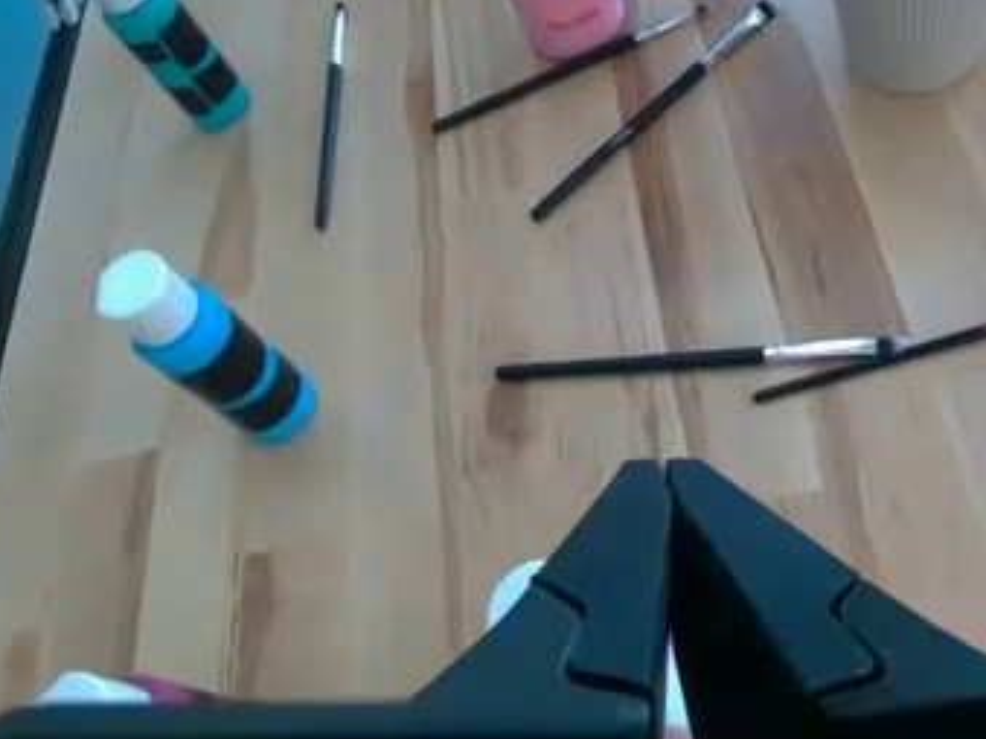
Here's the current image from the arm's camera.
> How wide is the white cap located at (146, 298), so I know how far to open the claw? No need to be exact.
3 centimeters.
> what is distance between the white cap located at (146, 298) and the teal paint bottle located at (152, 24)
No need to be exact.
19 centimeters.
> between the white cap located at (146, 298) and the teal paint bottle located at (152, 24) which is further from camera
The teal paint bottle.
